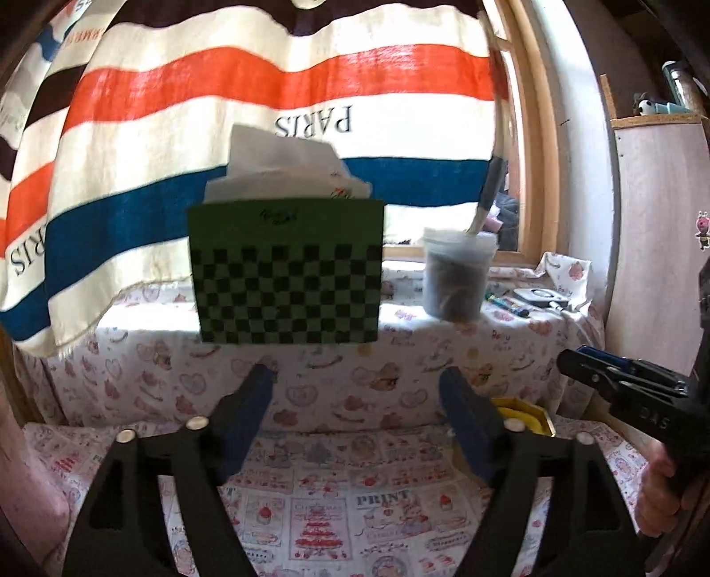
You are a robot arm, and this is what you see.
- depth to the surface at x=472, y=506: 19.2 centimeters
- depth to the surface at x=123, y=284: 21.3 centimeters
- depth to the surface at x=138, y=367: 25.6 centimeters
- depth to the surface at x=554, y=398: 32.5 centimeters
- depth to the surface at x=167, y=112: 17.6 centimeters
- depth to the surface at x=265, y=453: 26.5 centimeters
